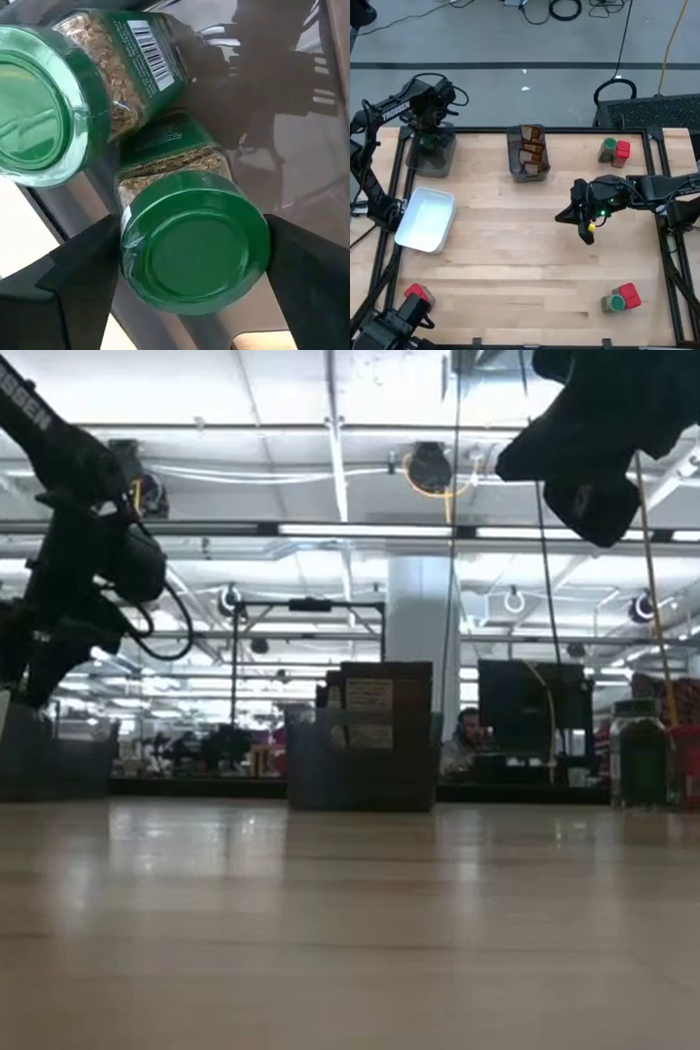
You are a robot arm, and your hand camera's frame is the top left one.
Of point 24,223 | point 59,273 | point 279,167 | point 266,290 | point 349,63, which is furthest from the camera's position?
point 24,223

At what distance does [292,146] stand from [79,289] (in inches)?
5.93

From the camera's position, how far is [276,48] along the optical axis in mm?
162

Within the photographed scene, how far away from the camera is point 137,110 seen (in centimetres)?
10.7

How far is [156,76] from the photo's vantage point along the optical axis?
4.95 inches

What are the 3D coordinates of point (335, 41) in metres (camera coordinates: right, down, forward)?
(0.077, -0.064, 0.155)

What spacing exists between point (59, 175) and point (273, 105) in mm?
128

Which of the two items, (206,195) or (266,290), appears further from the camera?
(266,290)

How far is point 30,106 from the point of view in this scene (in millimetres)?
80

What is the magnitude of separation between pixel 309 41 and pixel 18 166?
5.71 inches

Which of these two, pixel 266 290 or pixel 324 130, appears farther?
pixel 266 290

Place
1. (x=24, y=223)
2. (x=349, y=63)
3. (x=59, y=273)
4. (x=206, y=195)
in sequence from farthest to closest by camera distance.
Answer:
1. (x=24, y=223)
2. (x=349, y=63)
3. (x=206, y=195)
4. (x=59, y=273)

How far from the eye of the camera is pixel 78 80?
7.5 centimetres

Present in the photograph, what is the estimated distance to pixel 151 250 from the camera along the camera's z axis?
0.09m

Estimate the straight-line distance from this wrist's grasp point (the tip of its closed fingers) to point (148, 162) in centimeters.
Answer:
3.0

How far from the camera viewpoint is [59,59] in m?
0.07

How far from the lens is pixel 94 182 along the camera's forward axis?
0.691 ft

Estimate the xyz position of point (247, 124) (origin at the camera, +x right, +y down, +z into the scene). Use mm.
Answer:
(41, -29, 182)

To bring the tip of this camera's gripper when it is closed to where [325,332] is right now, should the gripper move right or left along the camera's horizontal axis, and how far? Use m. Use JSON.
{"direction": "right", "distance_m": 0.029}

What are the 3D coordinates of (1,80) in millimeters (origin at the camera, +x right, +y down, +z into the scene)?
(-45, -24, 79)

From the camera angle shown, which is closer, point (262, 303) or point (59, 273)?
point (59, 273)

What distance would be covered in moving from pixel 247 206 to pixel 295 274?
0.02 meters

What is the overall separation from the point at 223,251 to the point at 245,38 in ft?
0.39

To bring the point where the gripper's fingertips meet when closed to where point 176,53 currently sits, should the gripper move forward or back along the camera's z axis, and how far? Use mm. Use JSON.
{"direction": "forward", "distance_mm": 55}

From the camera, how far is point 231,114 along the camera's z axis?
18.1 centimetres

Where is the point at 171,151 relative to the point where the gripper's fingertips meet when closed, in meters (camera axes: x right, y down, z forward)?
(-0.007, -0.029, 0.008)

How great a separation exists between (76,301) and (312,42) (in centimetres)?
15.7
